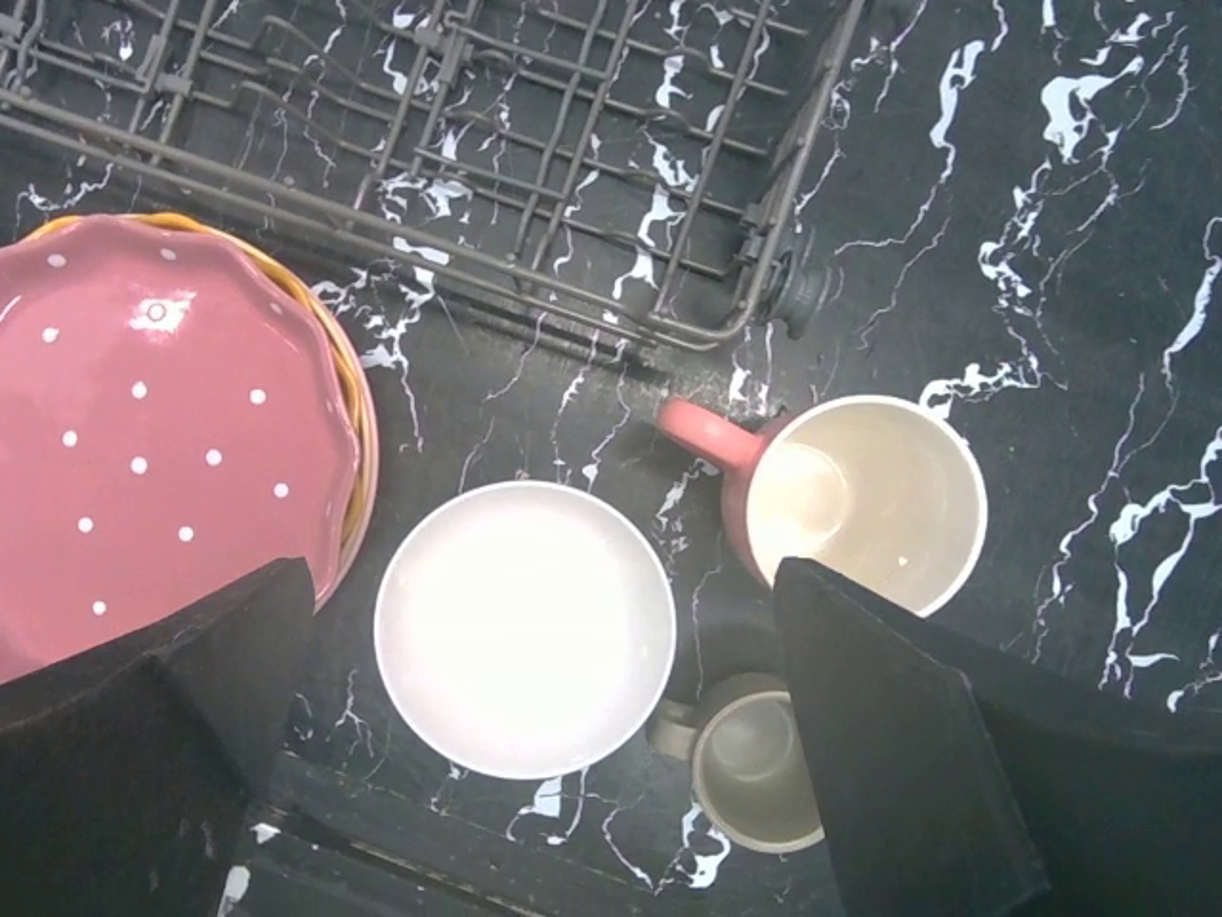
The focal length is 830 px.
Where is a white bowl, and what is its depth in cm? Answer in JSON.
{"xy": [524, 602], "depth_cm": 32.5}
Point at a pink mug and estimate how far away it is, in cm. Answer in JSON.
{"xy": [856, 495], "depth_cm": 36.9}
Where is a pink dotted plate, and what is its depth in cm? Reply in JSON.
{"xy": [113, 447], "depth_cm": 33.9}
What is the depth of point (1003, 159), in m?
0.381
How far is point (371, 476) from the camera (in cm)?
34.6
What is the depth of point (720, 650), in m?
0.387
